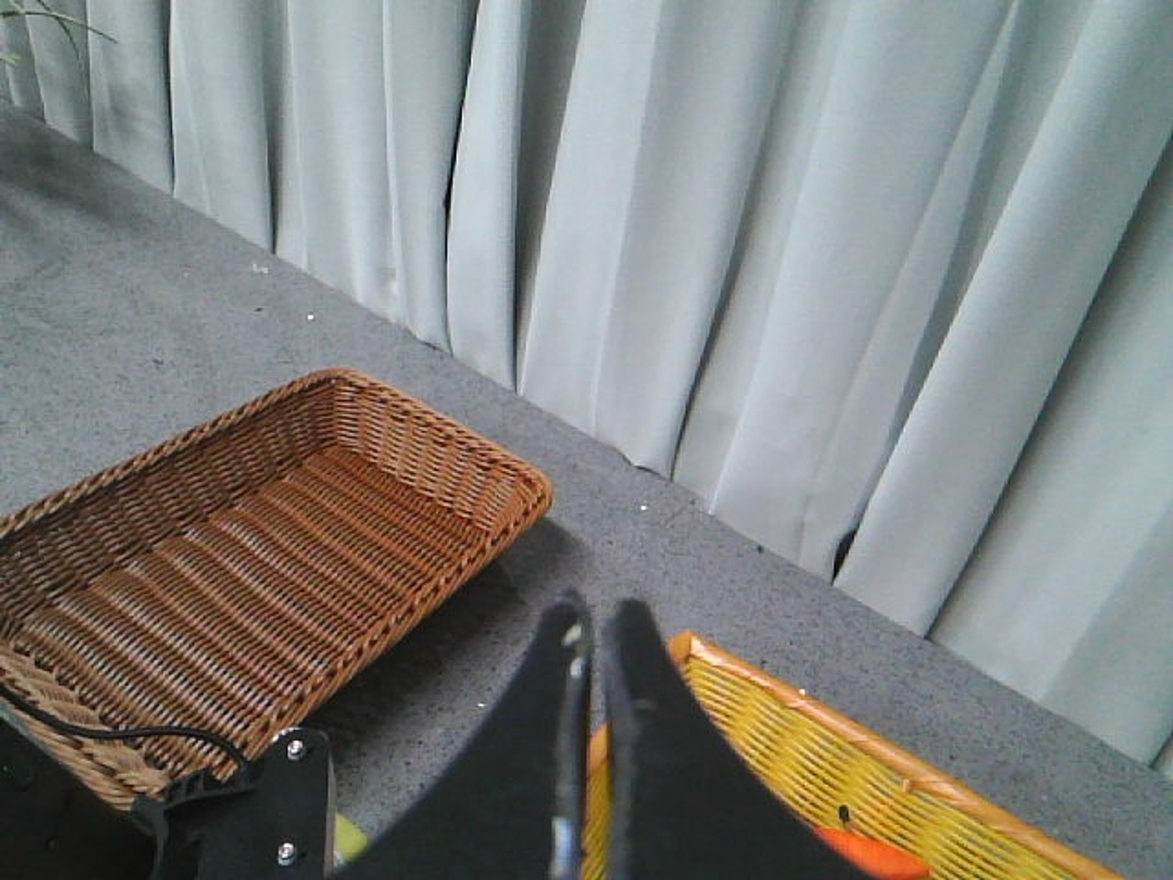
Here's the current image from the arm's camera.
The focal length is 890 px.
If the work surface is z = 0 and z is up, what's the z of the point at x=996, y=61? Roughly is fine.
About 15 inches.
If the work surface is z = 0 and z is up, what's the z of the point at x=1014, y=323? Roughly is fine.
About 10 inches.
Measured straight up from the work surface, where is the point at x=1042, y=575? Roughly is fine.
About 4 inches.
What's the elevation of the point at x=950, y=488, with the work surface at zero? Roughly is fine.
About 5 inches.
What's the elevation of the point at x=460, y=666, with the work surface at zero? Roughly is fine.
About 0 inches.
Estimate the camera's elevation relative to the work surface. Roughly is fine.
About 19 inches.
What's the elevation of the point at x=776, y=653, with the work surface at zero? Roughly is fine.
About 0 inches.
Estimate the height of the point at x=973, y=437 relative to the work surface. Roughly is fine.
About 7 inches.
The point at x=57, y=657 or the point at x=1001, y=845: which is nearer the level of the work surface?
The point at x=57, y=657.
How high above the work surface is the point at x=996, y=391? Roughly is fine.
About 8 inches.
